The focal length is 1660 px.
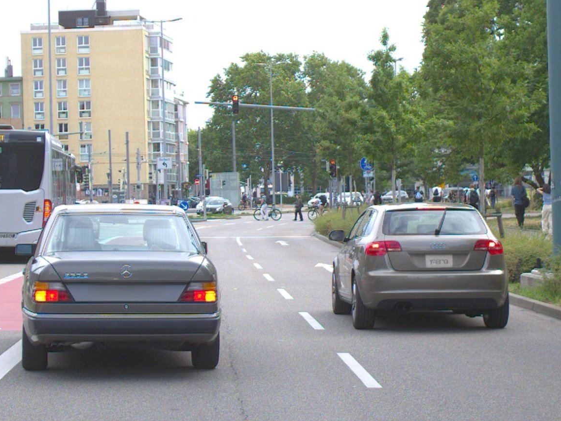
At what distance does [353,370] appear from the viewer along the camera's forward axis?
14395 mm

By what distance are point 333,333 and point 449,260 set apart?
5.05 ft

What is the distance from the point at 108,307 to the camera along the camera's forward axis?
13.1 m

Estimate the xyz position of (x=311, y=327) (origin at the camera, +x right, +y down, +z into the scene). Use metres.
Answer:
(0.36, 1.33, 19.14)

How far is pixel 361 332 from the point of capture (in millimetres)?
18499

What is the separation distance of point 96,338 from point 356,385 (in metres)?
2.10

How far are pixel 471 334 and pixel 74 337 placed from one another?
643cm

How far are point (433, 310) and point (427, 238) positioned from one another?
2.54ft

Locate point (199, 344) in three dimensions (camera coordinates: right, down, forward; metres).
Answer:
(-0.65, 1.06, 13.22)

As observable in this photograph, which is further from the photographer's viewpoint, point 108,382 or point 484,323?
point 484,323

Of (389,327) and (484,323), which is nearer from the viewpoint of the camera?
(389,327)

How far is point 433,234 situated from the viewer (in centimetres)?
1787

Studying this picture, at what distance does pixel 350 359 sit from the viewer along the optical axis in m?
15.4

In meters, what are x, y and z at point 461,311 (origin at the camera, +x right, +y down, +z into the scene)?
(1.97, 1.09, 18.19)

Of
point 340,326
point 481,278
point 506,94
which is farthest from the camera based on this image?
point 506,94

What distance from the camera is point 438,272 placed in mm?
17906

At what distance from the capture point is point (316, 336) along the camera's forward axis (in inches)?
706

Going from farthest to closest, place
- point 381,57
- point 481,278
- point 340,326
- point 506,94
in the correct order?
point 381,57
point 506,94
point 340,326
point 481,278

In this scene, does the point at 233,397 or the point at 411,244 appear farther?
the point at 411,244

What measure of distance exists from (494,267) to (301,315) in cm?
384

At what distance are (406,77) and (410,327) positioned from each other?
26784mm

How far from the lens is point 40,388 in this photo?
1300 centimetres

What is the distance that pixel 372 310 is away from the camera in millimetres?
18523
